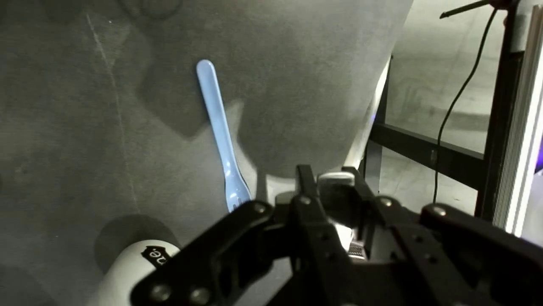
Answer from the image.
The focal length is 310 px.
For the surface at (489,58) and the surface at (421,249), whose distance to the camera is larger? the surface at (489,58)
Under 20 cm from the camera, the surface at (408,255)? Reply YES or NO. YES
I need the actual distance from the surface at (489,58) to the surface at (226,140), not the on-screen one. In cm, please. ~125.9 cm
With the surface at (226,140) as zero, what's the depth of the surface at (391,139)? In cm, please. ~66.4 cm
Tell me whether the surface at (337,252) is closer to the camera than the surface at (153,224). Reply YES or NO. YES
